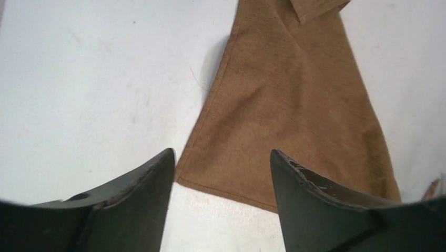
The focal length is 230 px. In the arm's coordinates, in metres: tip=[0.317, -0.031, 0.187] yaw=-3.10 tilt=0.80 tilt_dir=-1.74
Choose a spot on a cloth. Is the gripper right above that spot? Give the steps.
Cloth: at (294, 105)
Where the gripper would land: (197, 126)
Offset right in the image ≈ 0.150 m
Offset up in the image ≈ 0.029 m
Image right, in the arm's axes = (cos(yaw), sin(yaw)) = (cos(-3.10), sin(-3.10)) = (-0.999, -0.042)
Image up, in the arm's axes = (-sin(yaw), cos(yaw)) = (0.042, -0.999)
Move = offset right × image right + offset up × image up = 0.150 × (-0.999, -0.042) + 0.029 × (0.042, -0.999) = (-0.149, -0.035) m
Target = tip + move = (0.317, -0.031) + (-0.149, -0.035) = (0.168, -0.066) m
Distance to move = √((-0.149)² + (-0.035)²) = 0.153 m
Lined up (within 0.02 m)? 0.153 ≥ 0.02, so no
